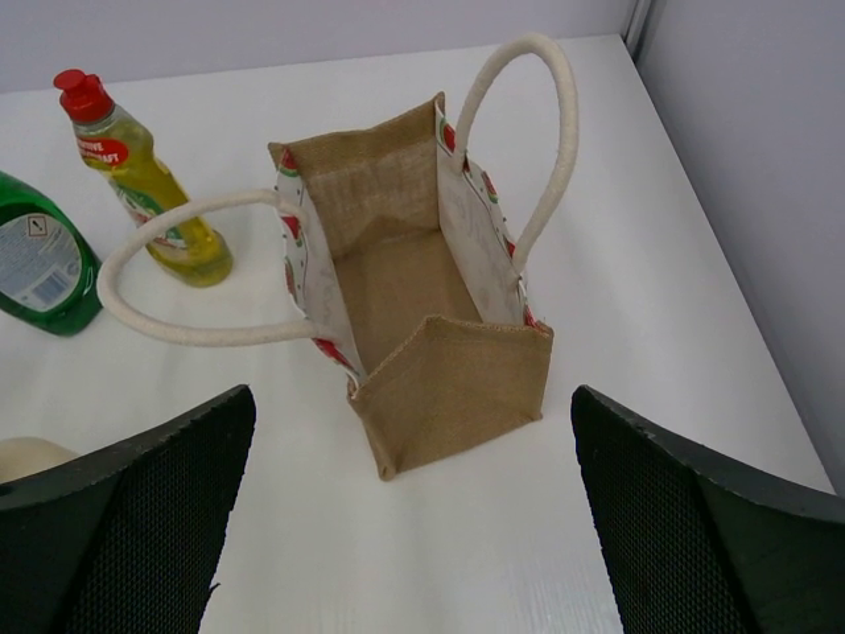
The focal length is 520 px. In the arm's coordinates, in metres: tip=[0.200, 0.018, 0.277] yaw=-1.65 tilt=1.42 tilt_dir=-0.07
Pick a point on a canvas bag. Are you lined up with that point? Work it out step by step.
Canvas bag: at (405, 263)
Where the gripper would land, going straight down: (433, 538)
Gap right in the picture ≈ -0.023 m
Gap up in the picture ≈ 0.246 m
Picture right, in the arm's axes = (cos(yaw), sin(yaw)) = (cos(-1.65), sin(-1.65)) = (-0.079, -0.997)
Picture up, in the arm's axes = (-sin(yaw), cos(yaw)) = (0.997, -0.079)
Move = gap right × picture right + gap up × picture up = -0.023 × (-0.079, -0.997) + 0.246 × (0.997, -0.079) = (0.247, 0.003) m
New position = tip + move = (0.200, 0.018) + (0.247, 0.003) = (0.447, 0.021) m
Length of the move = √(0.247² + 0.003²) = 0.247 m
Lined up (within 0.02 m)? 0.247 ≥ 0.02, so no
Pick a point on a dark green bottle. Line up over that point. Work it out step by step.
Dark green bottle: at (48, 263)
Where the gripper would land, going straight down: (433, 538)
Gap right in the picture ≈ -0.317 m
Gap up in the picture ≈ 0.206 m
Picture right, in the arm's axes = (cos(yaw), sin(yaw)) = (cos(-1.65), sin(-1.65)) = (-0.079, -0.997)
Picture up, in the arm's axes = (-sin(yaw), cos(yaw)) = (0.997, -0.079)
Move = gap right × picture right + gap up × picture up = -0.317 × (-0.079, -0.997) + 0.206 × (0.997, -0.079) = (0.230, 0.300) m
New position = tip + move = (0.200, 0.018) + (0.230, 0.300) = (0.430, 0.318) m
Length of the move = √(0.230² + 0.300²) = 0.378 m
Lined up before moving (within 0.02 m)? 0.378 ≥ 0.02, so no
